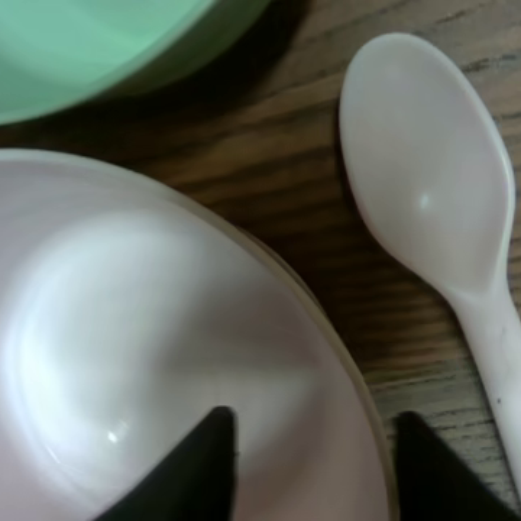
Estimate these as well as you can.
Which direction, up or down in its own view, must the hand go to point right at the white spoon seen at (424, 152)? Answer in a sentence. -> From the wrist cam's viewpoint, getting the tool on the white spoon seen at (424, 152) means going up.
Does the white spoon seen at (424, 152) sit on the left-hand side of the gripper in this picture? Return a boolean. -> False
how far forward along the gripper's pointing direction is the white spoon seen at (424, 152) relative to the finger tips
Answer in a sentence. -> The forward offset of the white spoon seen at (424, 152) from the gripper's fingertips along the gripper's axis is 30 mm.
